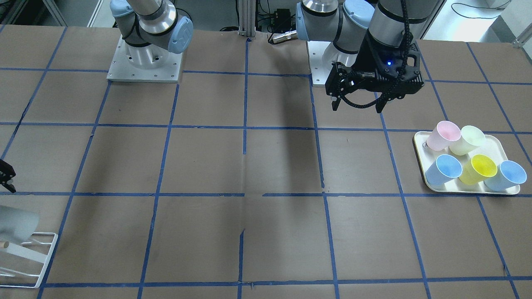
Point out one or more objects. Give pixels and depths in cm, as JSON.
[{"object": "pink plastic cup", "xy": [445, 132], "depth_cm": 94.2}]
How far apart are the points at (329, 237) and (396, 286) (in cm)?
20.2
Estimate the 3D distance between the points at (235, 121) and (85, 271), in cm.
59.2
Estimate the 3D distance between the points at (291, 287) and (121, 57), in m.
0.990
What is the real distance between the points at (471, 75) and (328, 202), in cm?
82.2
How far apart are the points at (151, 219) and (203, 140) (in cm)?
28.8
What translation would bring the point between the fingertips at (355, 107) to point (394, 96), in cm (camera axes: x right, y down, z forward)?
6.4, -1.6, -3.6
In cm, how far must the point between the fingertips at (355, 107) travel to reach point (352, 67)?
10.7
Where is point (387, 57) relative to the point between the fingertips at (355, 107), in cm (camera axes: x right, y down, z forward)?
0.4, -5.5, -15.0
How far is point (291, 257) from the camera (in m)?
0.770
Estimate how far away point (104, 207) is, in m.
0.814
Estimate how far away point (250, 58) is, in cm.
113.1
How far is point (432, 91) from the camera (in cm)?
108.9
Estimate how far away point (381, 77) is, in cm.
42.3
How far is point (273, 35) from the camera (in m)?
1.173
